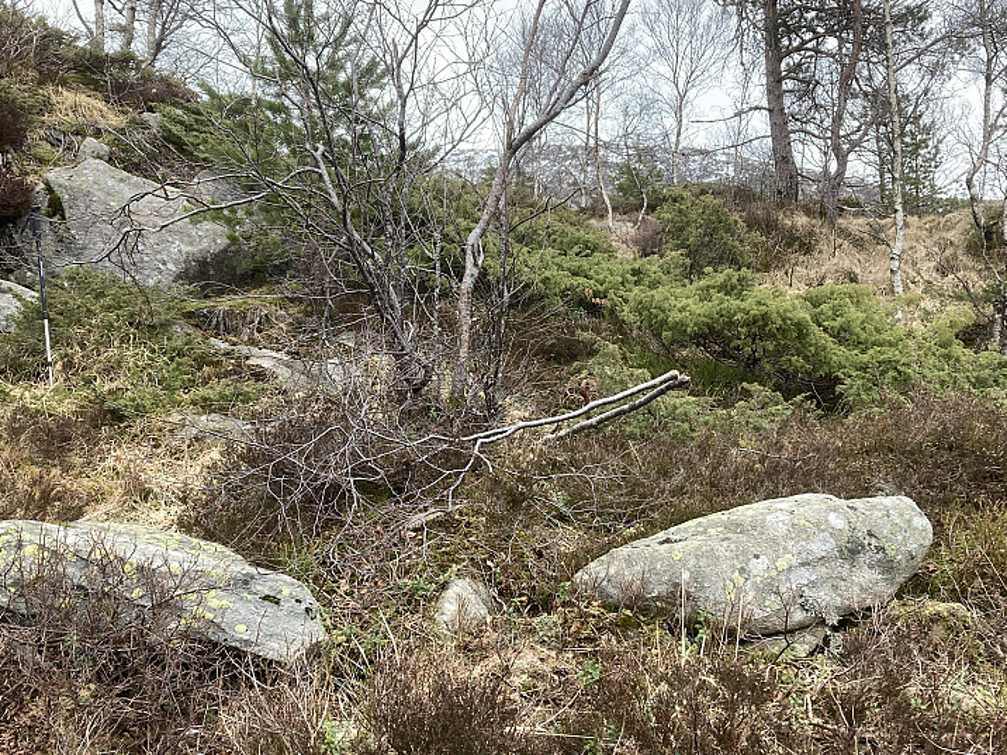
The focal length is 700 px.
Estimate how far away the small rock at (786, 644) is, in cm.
270.1
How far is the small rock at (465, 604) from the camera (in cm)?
298.4
